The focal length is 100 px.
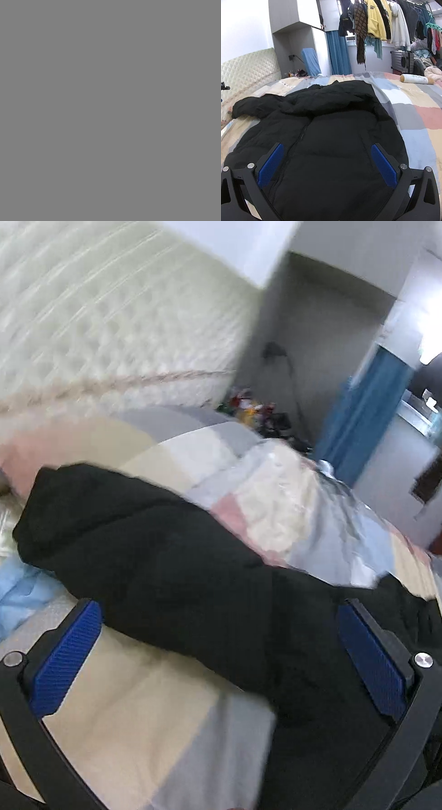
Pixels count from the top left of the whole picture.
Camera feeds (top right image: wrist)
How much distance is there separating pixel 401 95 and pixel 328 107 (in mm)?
428

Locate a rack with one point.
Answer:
[417,5]

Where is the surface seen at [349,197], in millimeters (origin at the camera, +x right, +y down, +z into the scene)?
(31, 140, 124)

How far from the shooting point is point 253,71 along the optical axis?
0.804 m

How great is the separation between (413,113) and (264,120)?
2.215ft

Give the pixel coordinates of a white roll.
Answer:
(414, 79)

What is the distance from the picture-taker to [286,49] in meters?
1.315

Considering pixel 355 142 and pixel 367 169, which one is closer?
pixel 367 169

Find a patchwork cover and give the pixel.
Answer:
(429,119)

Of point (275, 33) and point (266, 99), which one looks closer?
point (266, 99)

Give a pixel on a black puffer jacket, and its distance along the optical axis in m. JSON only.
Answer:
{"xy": [327, 136], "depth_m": 0.277}

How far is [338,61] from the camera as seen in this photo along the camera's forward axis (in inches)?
80.61

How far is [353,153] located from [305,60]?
1.179 m

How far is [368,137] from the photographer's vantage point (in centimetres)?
27.0

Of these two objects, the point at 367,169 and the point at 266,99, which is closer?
the point at 367,169

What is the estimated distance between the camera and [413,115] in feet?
1.132

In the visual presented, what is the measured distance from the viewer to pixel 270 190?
135 mm

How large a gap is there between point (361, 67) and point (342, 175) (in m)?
2.319

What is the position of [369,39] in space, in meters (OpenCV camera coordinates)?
(0.664, -1.205, 1.386)

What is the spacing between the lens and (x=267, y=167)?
6.7 centimetres

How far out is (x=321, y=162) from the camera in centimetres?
20.3
